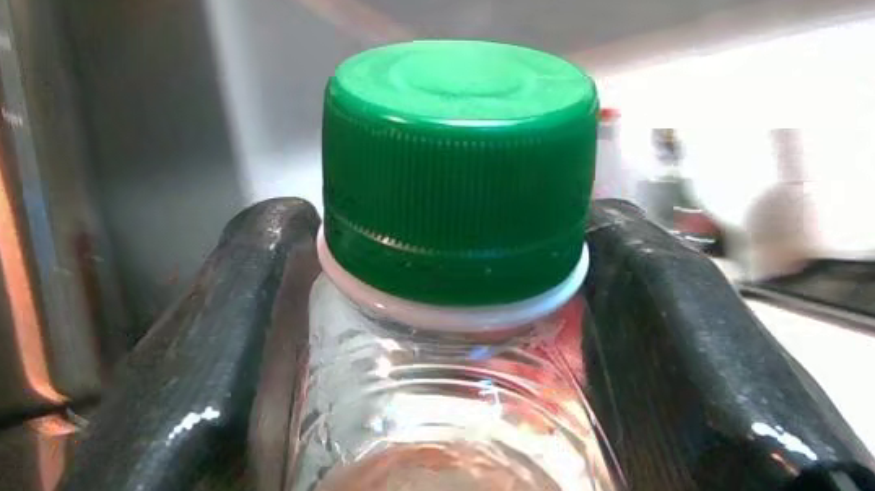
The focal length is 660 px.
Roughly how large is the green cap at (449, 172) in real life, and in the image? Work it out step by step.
Physical size ≈ 2.9 cm
Endpoints: (324, 166), (592, 180)
Size in the image = √((592 − 324)² + (180 − 166)²) = 268 px
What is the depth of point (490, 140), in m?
0.06
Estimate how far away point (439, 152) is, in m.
0.06
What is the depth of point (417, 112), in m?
0.06
